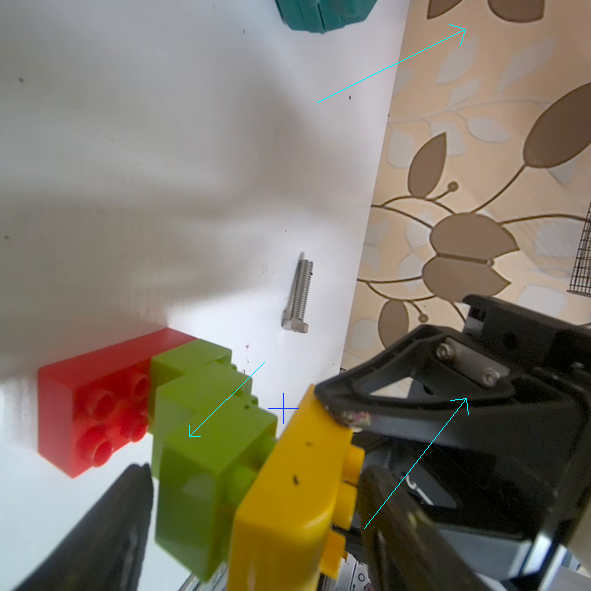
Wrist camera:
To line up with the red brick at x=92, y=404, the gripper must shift left.
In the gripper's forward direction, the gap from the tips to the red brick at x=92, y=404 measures 1.6 cm.
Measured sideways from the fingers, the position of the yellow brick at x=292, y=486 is 0.8 cm to the right.
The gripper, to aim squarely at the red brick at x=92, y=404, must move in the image up.
